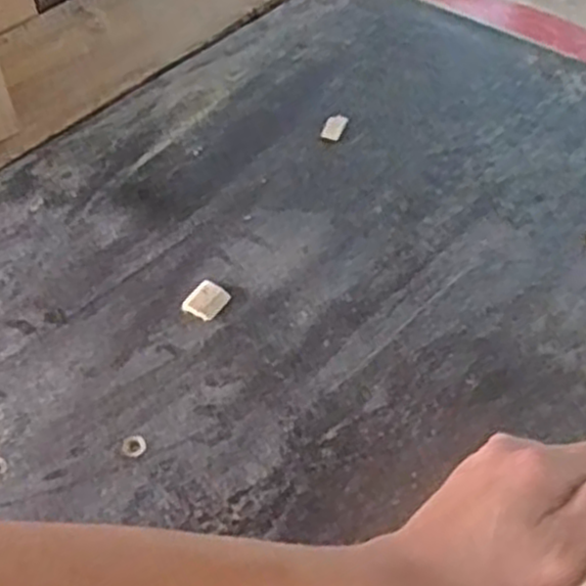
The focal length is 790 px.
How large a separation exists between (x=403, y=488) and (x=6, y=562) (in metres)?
0.196

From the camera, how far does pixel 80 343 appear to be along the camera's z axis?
449 mm

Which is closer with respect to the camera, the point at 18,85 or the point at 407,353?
the point at 407,353

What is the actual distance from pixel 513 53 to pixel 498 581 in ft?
1.525

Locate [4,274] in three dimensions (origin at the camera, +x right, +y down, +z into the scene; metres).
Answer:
(-0.176, -0.011, 0.485)

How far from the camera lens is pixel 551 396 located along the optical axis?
417 millimetres

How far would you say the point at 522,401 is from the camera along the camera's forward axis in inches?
16.43

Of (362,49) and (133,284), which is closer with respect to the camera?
(133,284)

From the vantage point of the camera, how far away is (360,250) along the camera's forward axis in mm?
491

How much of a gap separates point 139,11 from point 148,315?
0.344 m

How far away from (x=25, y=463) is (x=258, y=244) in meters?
0.187

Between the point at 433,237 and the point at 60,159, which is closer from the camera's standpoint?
the point at 433,237

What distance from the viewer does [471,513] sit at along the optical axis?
1.025 ft

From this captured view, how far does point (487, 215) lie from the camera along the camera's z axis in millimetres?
510

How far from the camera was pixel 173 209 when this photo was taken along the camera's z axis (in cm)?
51.9

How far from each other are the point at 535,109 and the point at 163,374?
1.123ft

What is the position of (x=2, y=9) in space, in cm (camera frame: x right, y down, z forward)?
(-24.7, -24.1, 66.5)

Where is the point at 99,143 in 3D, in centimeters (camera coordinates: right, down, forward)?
(-13.8, -10.7, 56.5)

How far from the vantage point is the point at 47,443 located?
0.407m

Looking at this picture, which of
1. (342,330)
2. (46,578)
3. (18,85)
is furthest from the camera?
(18,85)

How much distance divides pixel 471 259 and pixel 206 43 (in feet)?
1.004

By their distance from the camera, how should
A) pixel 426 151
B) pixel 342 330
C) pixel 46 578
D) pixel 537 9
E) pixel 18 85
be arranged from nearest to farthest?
pixel 46 578
pixel 342 330
pixel 426 151
pixel 18 85
pixel 537 9

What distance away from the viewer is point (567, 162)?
1.778 feet
